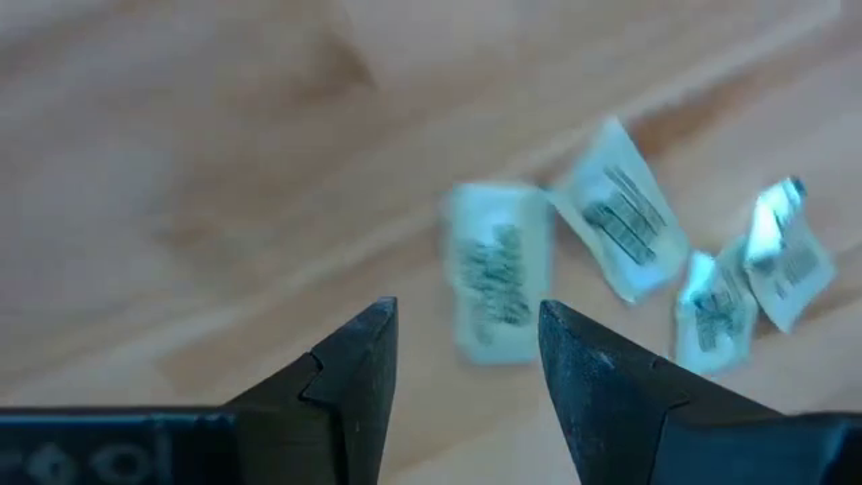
> Estimate the thin packet at pixel 499,214's real width, not how big it looks in the image. (in inches)
It's about 1.5 inches across.
> Tell me the distance from the viewpoint to the thin packet at pixel 499,214. (in inches)
I'd say 5.7 inches.
